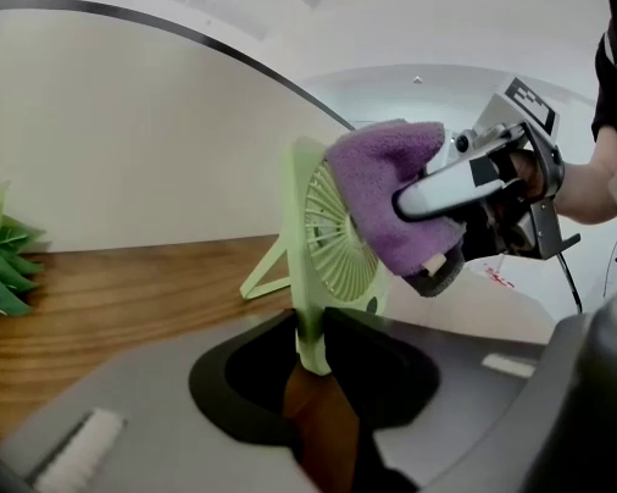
Q: What is the distance between the camera and the cloth? Give it in cm. Answer "unknown" if you can't see it.
A: 11.7 centimeters
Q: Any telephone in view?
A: no
Q: When you look at this photo, can you tell me which of the two, the spot at pixel (368, 260) or the spot at pixel (400, 62), is positioned farther away from the camera that took it?
A: the spot at pixel (400, 62)
Q: Which one is more distant from the lens: the spot at pixel (266, 164) or the spot at pixel (167, 171)?
A: the spot at pixel (266, 164)
